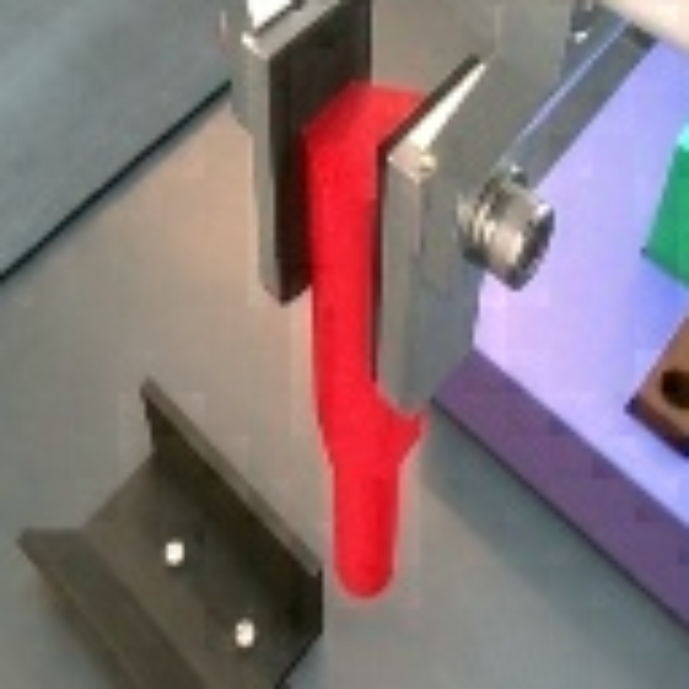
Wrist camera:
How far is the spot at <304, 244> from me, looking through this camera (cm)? 14.8 cm or so.
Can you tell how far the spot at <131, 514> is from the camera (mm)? Roughly 429 mm from the viewpoint.
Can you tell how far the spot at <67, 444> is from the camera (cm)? Estimated at 45.9 cm.
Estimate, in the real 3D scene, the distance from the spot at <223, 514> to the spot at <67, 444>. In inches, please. Just about 4.2 in.
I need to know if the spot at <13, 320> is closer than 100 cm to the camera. yep
